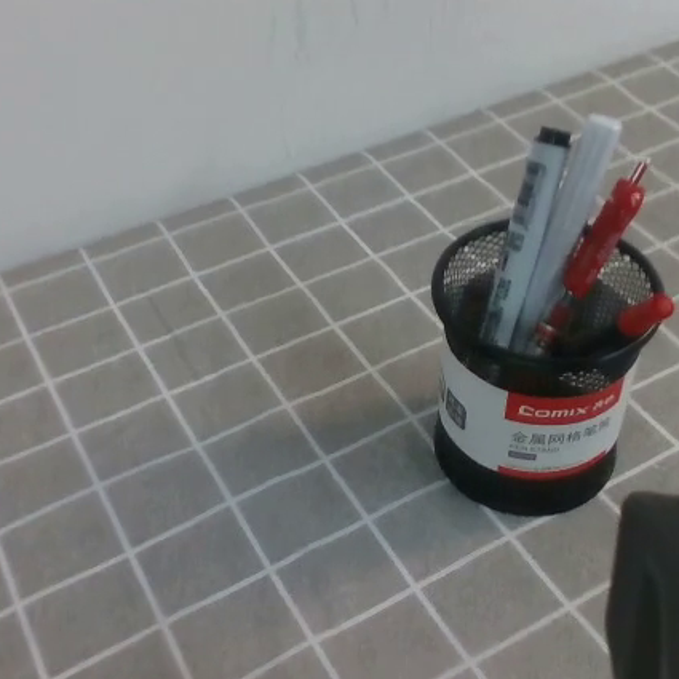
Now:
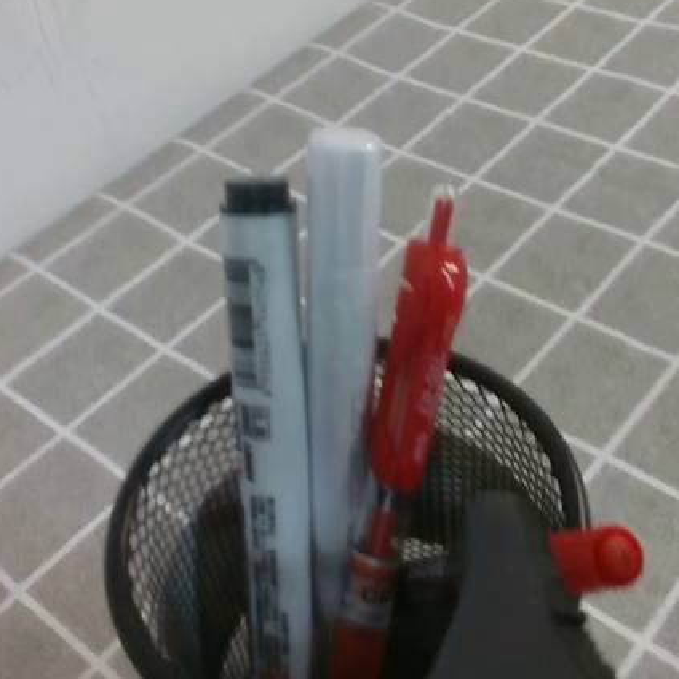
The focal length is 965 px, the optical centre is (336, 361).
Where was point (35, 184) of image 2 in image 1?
[392, 111]
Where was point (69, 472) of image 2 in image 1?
[374, 278]
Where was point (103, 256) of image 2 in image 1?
[418, 167]
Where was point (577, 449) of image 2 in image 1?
out of view
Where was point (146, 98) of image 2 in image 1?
[475, 76]
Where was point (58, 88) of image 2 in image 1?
[427, 55]
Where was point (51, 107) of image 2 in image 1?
[419, 66]
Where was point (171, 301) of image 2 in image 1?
[456, 204]
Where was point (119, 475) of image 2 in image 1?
[402, 287]
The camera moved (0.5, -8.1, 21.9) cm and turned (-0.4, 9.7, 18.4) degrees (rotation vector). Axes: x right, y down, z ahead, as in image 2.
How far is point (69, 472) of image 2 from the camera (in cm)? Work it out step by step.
Match in image 1: (374, 278)
Lens distortion: small
Without the rotation = (374, 278) rotated by (0.4, -9.7, -18.4) degrees = (183, 289)
Parallax in y = 289 - 472 = -183 px
Pixels from centre = 289 - 361 = -72 px
Depth = (focal length * move down - pixels from centre * move ahead) / parallax = (965 * (-8.1) - (-72) * 21.9) / (-183) = (-7816.5 - (-1576.8)) / (-183) = -6239.7 / (-183) = 34.1 cm
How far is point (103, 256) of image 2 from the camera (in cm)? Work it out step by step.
Match in image 1: (418, 167)
Lens distortion: small
Without the rotation = (418, 167) rotated by (0.4, -9.7, -18.4) degrees = (190, 169)
Parallax in x = 190 - 103 = 87 px
Pixels from centre = 190 - 336 = -146 px
Depth = (focal length * move right - pixels from centre * move ahead) / parallax = (965 * 0.5 - (-146) * 21.9) / 87 = (482.5 - (-3197.4)) / 87 = 3679.9 / 87 = 42.3 cm
